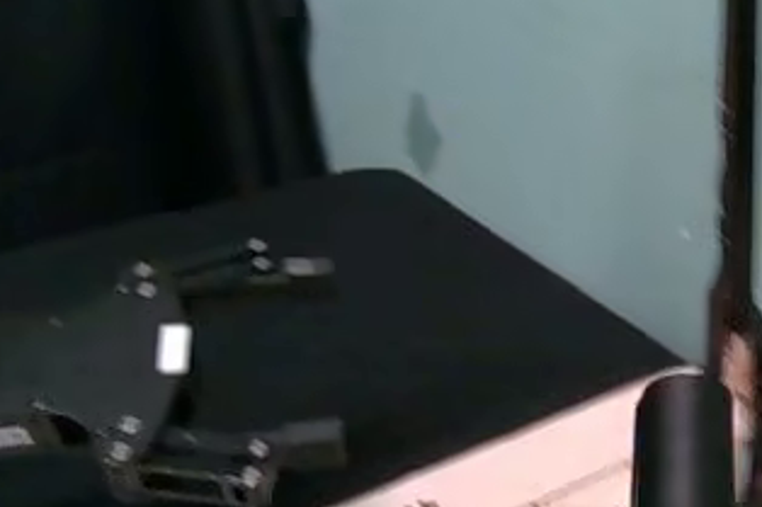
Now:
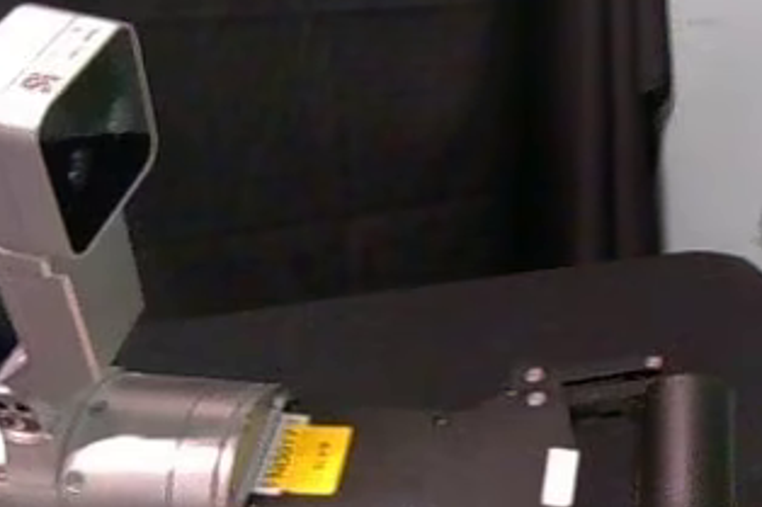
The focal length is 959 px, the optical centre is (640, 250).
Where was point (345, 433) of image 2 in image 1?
out of view
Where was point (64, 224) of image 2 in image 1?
out of view
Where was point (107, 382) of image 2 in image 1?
out of view
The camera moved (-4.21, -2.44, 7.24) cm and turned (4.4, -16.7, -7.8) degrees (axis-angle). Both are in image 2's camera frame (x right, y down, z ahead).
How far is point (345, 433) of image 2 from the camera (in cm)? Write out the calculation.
In image 1: out of view, so can't triangulate
Depth by eye ≈ 31.4 cm
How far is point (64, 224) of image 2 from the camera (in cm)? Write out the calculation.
In image 1: out of view, so can't triangulate
Depth by eye ≈ 23.2 cm
